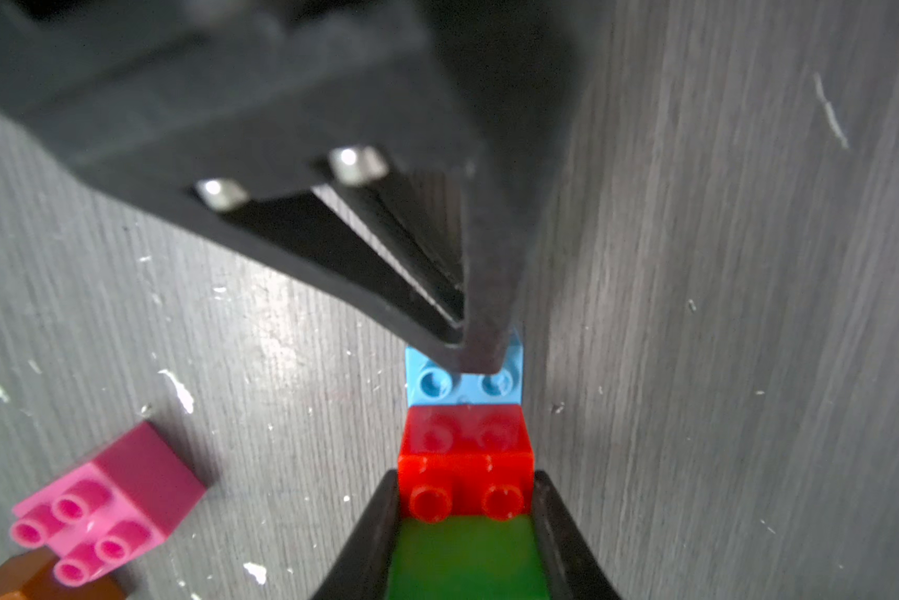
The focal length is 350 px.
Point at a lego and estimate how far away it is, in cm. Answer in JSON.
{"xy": [112, 509], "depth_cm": 10.3}
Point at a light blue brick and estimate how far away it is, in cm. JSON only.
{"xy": [436, 387], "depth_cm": 9.3}
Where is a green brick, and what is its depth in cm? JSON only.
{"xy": [464, 557], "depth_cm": 7.2}
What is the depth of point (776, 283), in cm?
11.1
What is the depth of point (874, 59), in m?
0.096
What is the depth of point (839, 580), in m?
0.144
